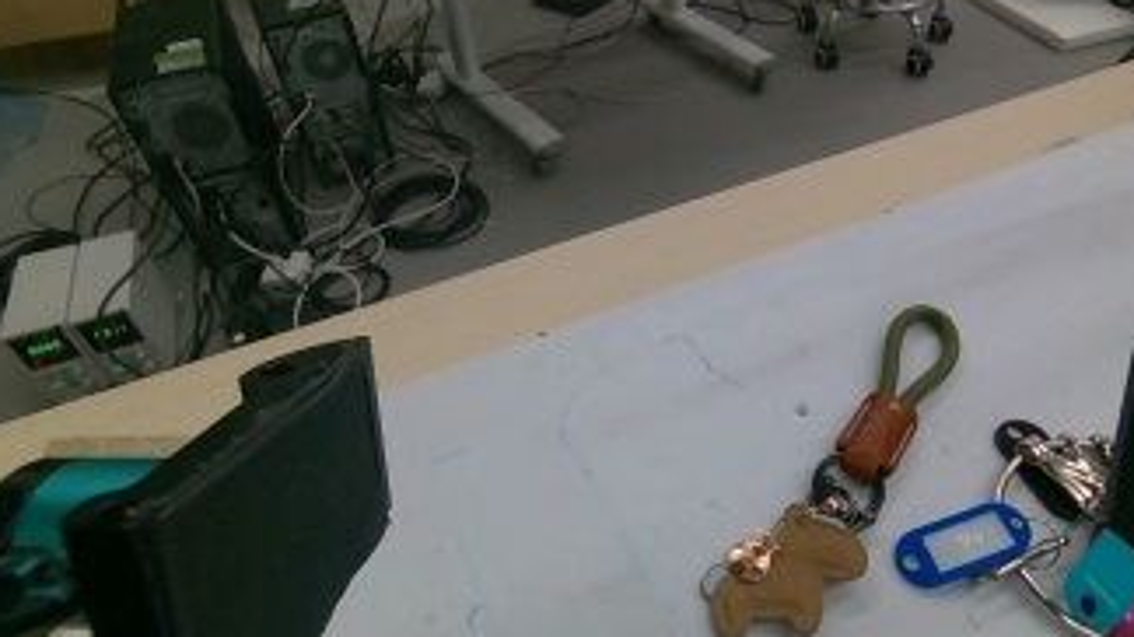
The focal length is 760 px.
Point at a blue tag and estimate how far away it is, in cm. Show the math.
Location: (953, 547)
Opposite edges: (898, 569), (1026, 522)
Size in pixels = √((1026 - 898)² + (569 - 522)²) = 136 px
Actual size ≈ 4.8 cm
Distance from the camera = focal length · actual size / size in pixels = 760 · 4.8 / 136 = 26.8 cm
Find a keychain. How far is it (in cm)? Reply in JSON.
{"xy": [764, 586], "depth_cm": 25.4}
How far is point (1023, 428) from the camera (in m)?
0.303
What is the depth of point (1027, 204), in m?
0.412
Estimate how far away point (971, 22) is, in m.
2.001
